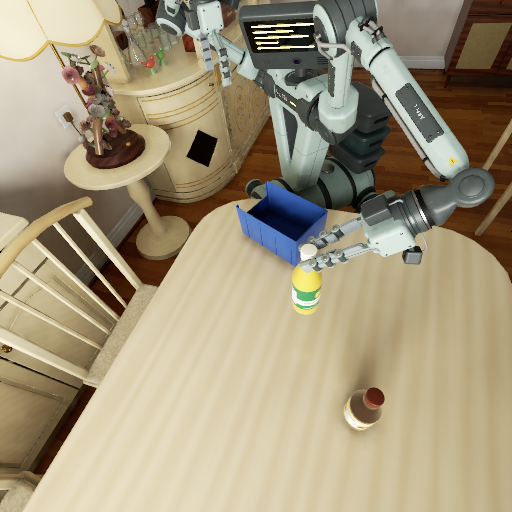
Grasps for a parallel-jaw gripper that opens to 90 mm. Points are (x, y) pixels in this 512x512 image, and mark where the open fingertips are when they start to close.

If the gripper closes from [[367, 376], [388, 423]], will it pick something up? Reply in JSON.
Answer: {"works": true}

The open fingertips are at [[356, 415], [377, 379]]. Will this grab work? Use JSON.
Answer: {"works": true}

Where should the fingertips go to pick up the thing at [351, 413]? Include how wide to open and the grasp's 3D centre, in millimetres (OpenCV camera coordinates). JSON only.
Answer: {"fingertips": [[352, 384], [387, 422]], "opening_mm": 75, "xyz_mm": [196, 252, 500]}

